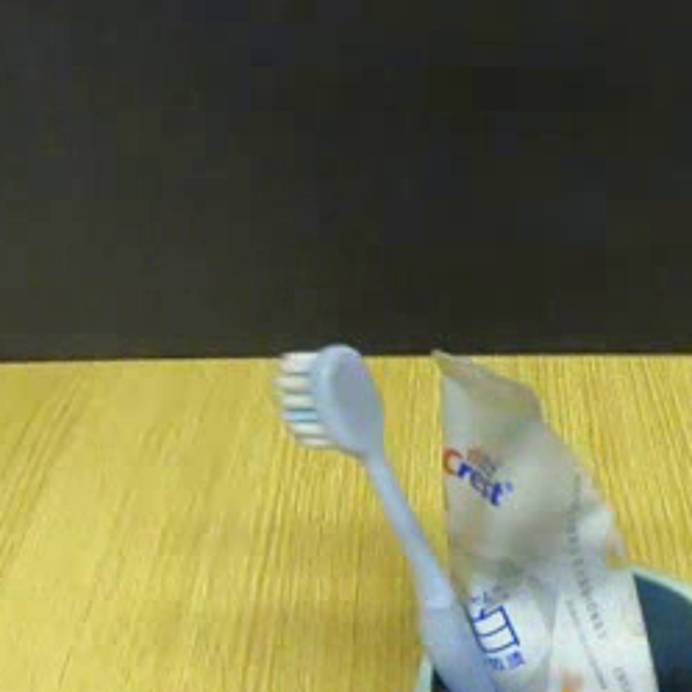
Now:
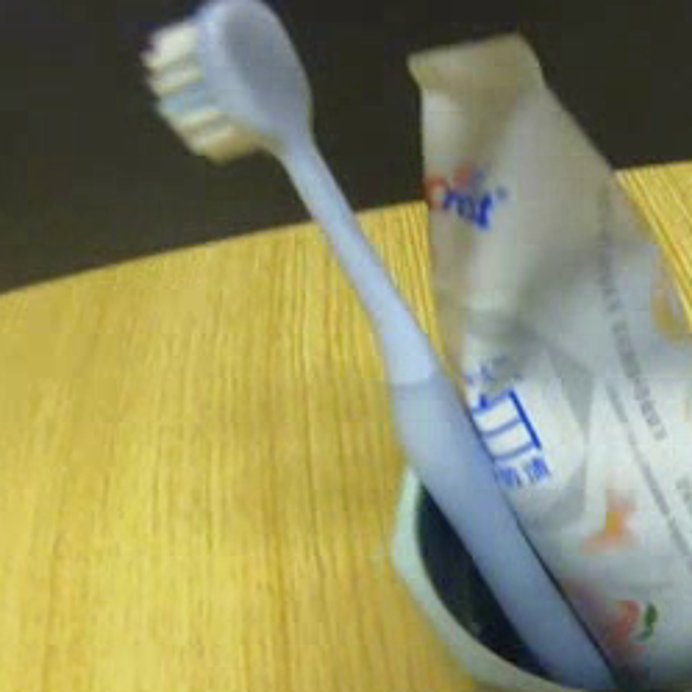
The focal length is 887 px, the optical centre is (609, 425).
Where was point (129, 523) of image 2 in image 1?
[205, 575]
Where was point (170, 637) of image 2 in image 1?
[228, 681]
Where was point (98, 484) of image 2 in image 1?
[182, 536]
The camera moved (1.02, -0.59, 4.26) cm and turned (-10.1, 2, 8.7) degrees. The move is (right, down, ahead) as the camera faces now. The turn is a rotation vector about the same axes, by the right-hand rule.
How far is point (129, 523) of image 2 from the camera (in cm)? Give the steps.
Same point in image 1: (205, 575)
Lens distortion: too large to triangulate
Depth by eye ~ 30.4 cm
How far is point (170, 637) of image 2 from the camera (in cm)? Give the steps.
Same point in image 1: (228, 681)
Lens distortion: too large to triangulate
Depth by eye ~ 27.4 cm
